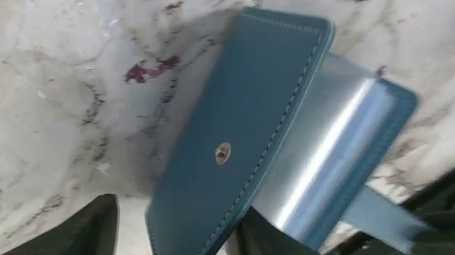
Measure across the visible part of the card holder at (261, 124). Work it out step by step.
Physical span ≈ 7.8 cm
Opposite edges: (188, 123), (337, 221)
Span in pixels = √((337 - 188)² + (221 - 123)²) = 178 px
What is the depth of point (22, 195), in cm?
16.3
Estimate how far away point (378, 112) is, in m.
0.143
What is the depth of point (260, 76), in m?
0.130
